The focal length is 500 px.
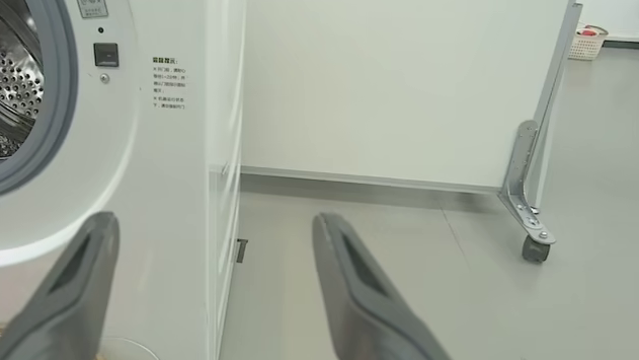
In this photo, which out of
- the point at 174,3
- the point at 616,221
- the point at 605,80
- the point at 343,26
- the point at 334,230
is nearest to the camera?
the point at 334,230

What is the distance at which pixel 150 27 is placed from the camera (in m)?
0.399

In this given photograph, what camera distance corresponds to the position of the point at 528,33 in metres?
1.051

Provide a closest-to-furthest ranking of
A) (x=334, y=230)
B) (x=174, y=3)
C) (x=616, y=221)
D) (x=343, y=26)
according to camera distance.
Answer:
(x=334, y=230) < (x=174, y=3) < (x=343, y=26) < (x=616, y=221)

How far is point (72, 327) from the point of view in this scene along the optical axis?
7.5cm

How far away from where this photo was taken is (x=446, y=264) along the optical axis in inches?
40.80

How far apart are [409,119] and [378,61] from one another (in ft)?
0.460

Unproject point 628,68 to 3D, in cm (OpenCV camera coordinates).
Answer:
(153.7, -55.7, 296.9)

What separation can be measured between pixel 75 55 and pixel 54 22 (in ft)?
0.105

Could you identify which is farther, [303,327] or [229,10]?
[303,327]

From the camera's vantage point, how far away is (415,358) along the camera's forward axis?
0.077m

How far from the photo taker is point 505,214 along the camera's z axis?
1256mm

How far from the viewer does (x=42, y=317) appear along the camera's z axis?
72 mm

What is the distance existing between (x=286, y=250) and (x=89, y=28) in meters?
0.680

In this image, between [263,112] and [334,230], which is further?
[263,112]

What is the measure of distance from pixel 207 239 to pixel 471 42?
2.462 feet

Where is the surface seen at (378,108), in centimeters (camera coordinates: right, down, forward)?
(11.4, -14.7, 109.9)

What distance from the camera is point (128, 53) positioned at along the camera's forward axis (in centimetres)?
41.9

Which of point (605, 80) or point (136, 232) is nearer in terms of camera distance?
point (136, 232)

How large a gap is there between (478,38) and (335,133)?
12.36 inches

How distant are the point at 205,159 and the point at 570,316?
75.2 centimetres

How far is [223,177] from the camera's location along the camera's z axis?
23.10 inches

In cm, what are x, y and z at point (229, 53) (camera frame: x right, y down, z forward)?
(-9.7, -13.7, 54.1)
